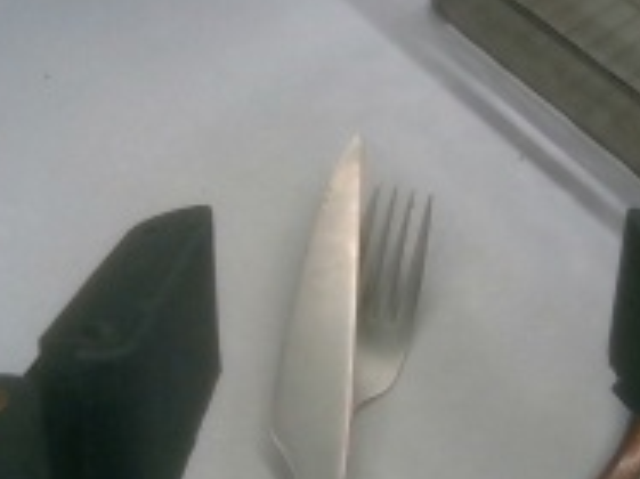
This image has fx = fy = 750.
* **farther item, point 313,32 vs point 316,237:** point 313,32
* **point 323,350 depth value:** 20.5 cm
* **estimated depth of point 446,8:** 28.4 cm
